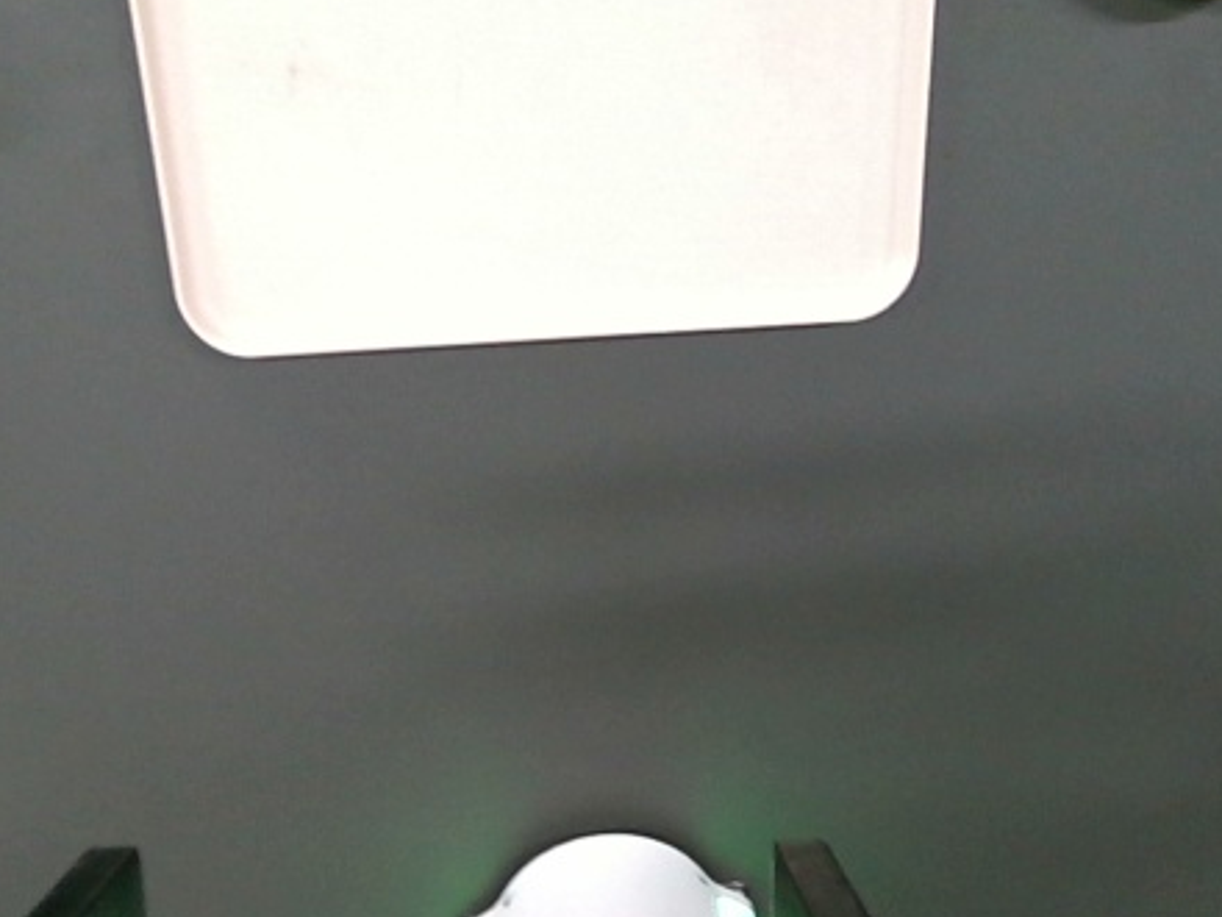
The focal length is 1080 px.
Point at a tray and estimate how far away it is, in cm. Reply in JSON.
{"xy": [487, 79], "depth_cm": 53.0}
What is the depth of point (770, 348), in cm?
57.7
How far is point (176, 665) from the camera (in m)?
0.610
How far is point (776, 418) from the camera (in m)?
0.590
